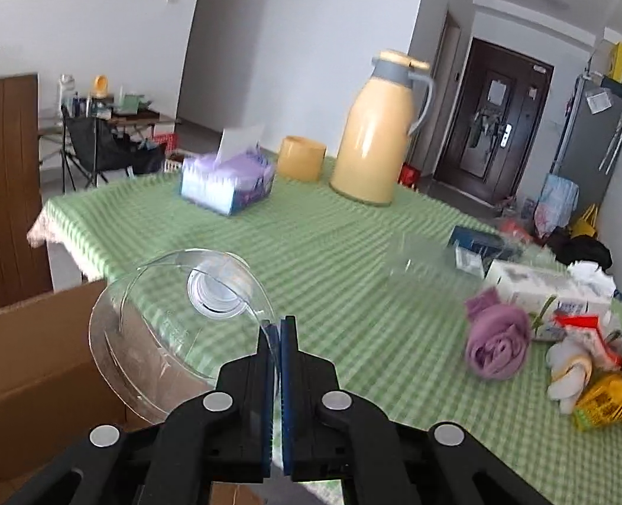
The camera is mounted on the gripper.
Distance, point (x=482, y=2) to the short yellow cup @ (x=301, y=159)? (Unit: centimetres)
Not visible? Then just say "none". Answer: 472.7 cm
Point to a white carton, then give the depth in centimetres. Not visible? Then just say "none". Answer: (x=545, y=292), 39.3 cm
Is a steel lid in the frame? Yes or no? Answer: no
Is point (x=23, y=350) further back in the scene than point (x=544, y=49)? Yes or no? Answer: no
